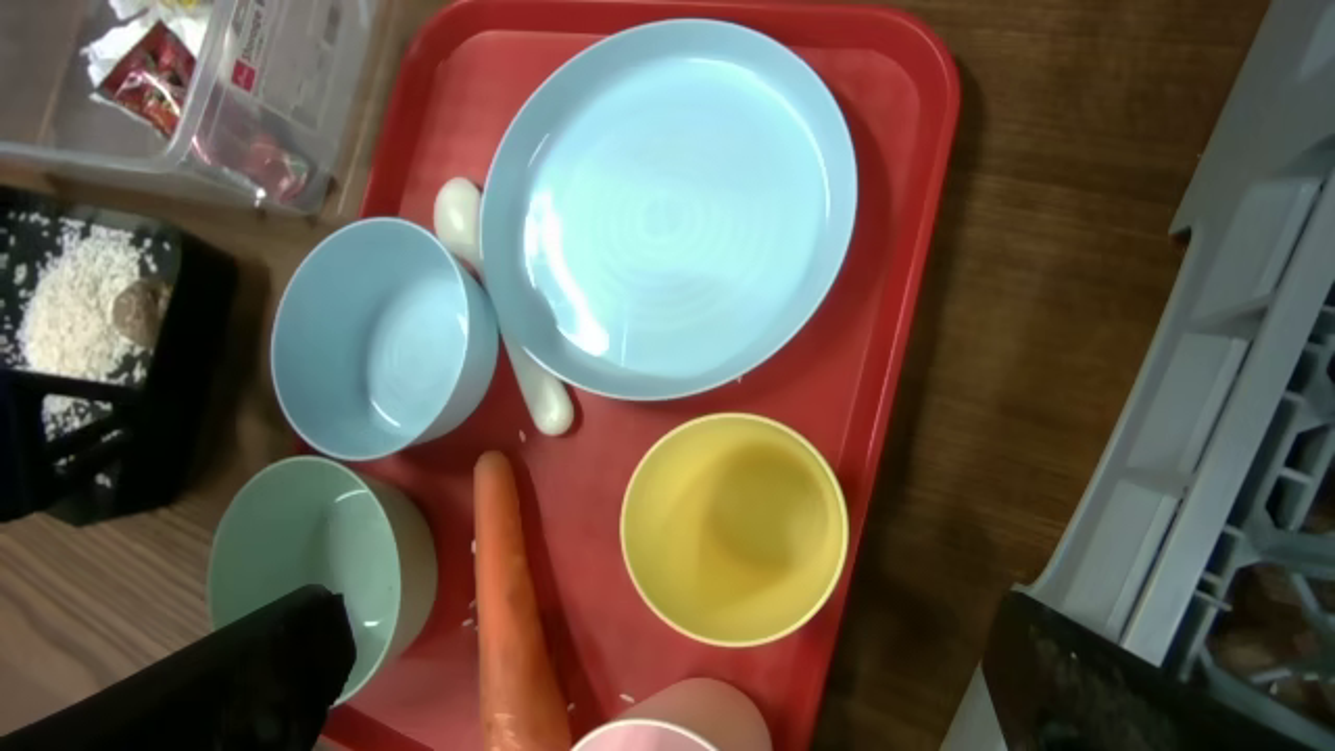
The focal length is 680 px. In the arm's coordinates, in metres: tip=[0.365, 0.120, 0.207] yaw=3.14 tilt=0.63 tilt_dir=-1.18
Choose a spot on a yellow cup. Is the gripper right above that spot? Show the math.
Yellow cup: pixel (735, 528)
Where the gripper would land: (791, 525)
Offset right in the picture ≈ -0.024 m
Offset up in the picture ≈ -0.002 m
Picture right, in the arm's axes = (cos(yaw), sin(yaw)) = (cos(3.14), sin(3.14)) = (-1.000, 0.002)
Picture up, in the arm's axes = (-sin(yaw), cos(yaw)) = (-0.002, -1.000)
Move = offset right × picture right + offset up × picture up = -0.024 × (-1.000, 0.002) + (-0.002) × (-0.002, -1.000) = (0.024, 0.002) m
New position = tip + move = (0.365, 0.120) + (0.024, 0.002) = (0.389, 0.122) m
Length of the move = √(0.024² + 0.002²) = 0.024 m
Lined up (within 0.02 m)? 0.024 ≥ 0.02, so no
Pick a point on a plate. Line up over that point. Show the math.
Plate: pixel (668, 199)
Where the gripper would land: (791, 525)
Offset right in the picture ≈ -0.057 m
Offset up in the picture ≈ 0.154 m
Picture right, in the arm's axes = (cos(yaw), sin(yaw)) = (cos(3.14), sin(3.14)) = (-1.000, 0.002)
Picture up, in the arm's axes = (-sin(yaw), cos(yaw)) = (-0.002, -1.000)
Move = offset right × picture right + offset up × picture up = -0.057 × (-1.000, 0.002) + 0.154 × (-0.002, -1.000) = (0.057, -0.154) m
New position = tip + move = (0.365, 0.120) + (0.057, -0.154) = (0.422, -0.034) m
Length of the move = √(0.057² + (-0.154)²) = 0.164 m
Lined up before moving (within 0.02 m)? 0.164 ≥ 0.02, so no
